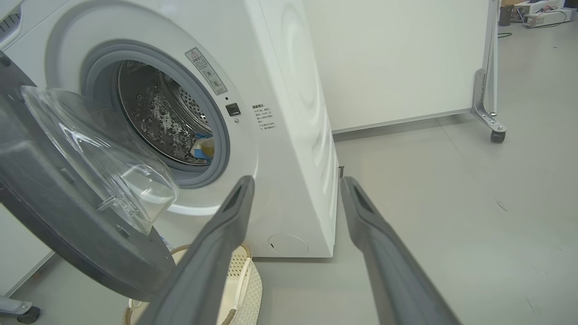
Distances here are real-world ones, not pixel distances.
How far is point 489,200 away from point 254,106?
666mm

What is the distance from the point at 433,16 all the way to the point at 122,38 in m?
0.852

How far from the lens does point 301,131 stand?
1.388 feet

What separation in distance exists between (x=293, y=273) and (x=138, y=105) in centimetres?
61.5

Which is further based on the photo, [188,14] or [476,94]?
[476,94]

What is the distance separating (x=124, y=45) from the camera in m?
0.337

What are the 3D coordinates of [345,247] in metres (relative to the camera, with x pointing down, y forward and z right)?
(0.232, 0.588, 0.158)

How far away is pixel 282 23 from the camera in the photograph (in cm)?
39.7

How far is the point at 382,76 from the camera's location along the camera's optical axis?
0.811 m

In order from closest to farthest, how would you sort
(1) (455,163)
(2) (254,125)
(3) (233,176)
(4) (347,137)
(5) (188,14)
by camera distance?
(5) (188,14) < (2) (254,125) < (3) (233,176) < (1) (455,163) < (4) (347,137)

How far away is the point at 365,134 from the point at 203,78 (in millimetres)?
845

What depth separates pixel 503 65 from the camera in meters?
1.196

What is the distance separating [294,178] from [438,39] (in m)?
0.729

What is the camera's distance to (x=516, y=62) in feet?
3.898

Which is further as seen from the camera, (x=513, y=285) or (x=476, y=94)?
(x=476, y=94)

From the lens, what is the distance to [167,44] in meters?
0.330

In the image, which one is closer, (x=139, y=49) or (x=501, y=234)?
(x=139, y=49)

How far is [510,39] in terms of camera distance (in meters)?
1.505

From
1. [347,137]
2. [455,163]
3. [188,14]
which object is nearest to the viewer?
[188,14]

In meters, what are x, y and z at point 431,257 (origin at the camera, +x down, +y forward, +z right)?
(0.227, 0.505, 0.337)

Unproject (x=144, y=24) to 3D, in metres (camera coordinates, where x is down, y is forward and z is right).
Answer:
(-0.195, 0.314, -0.202)

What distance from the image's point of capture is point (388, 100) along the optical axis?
85.9 centimetres

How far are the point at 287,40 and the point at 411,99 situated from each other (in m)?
0.642
